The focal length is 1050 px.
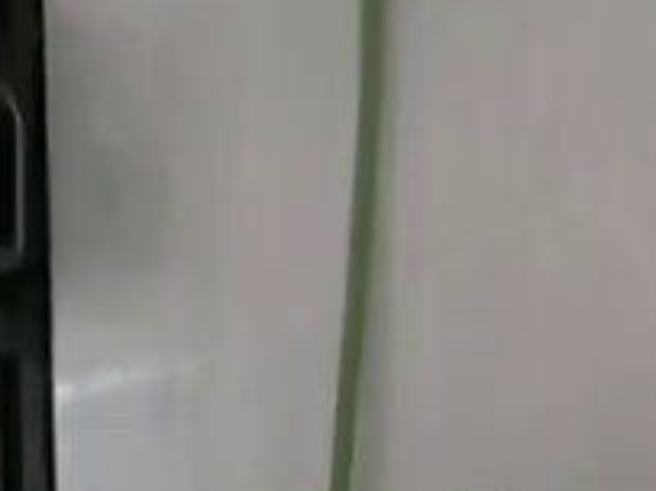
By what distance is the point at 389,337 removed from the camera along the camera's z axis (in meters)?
0.23

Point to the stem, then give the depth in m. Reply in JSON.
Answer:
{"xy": [360, 211], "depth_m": 0.238}

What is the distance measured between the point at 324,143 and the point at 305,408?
0.06 m

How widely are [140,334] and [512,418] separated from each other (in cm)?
9.4

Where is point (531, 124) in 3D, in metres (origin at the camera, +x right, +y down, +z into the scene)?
(0.043, -0.026, 0.223)

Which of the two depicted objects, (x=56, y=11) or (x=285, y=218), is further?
(x=56, y=11)

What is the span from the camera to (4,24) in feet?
0.95

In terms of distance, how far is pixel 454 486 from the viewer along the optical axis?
0.709ft

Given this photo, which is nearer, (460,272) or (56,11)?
(460,272)

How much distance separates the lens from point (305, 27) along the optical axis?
25.3 cm

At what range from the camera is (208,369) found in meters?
0.25

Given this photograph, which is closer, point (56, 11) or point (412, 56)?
point (412, 56)

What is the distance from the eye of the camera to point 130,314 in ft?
0.86

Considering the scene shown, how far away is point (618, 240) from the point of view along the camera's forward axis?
0.685ft

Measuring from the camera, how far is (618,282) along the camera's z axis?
207mm

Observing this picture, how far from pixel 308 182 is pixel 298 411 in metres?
0.05

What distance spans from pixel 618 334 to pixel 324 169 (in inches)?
3.05

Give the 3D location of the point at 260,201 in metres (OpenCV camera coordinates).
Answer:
(-0.014, -0.009, 0.250)
